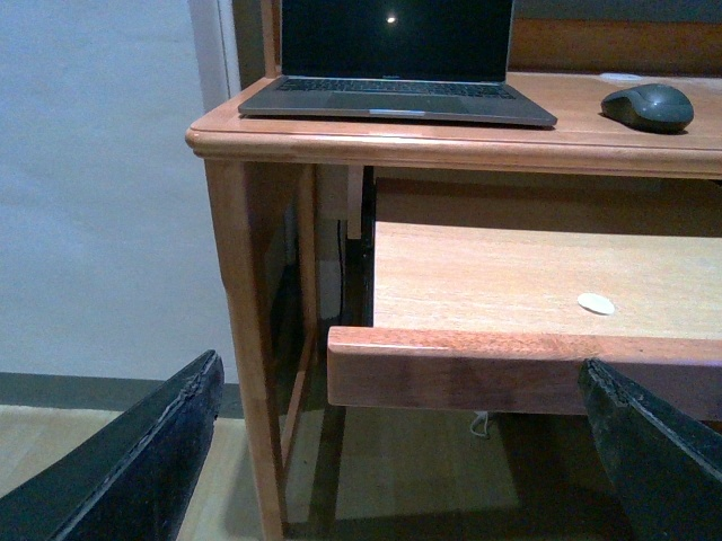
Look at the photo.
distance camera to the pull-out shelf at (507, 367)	9.7 in
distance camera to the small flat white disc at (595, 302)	12.4 in
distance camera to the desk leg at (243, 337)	20.0 in
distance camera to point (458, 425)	40.4 in
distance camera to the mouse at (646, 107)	16.1 in
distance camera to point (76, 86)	25.0 in
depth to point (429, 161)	14.8 in
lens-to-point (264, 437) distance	24.1 in
